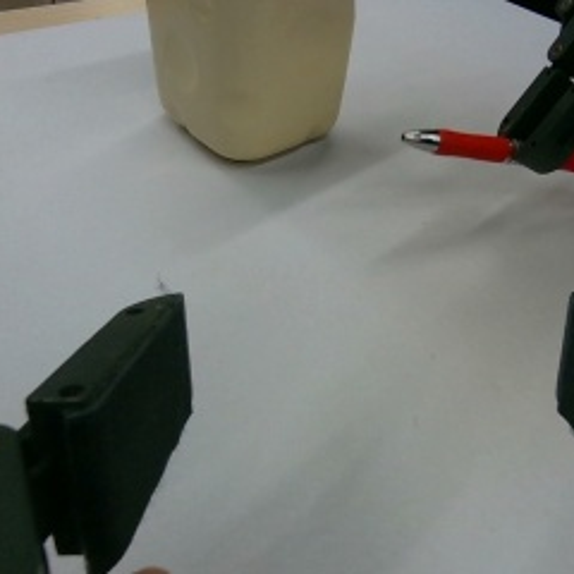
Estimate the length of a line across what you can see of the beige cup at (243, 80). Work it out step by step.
Physical span ≈ 9.7 cm
Edge pixels: (159, 80), (343, 80)
Span in the image = 343 - 159 = 184 px
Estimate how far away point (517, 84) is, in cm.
40.7
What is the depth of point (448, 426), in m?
0.185
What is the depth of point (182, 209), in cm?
24.8
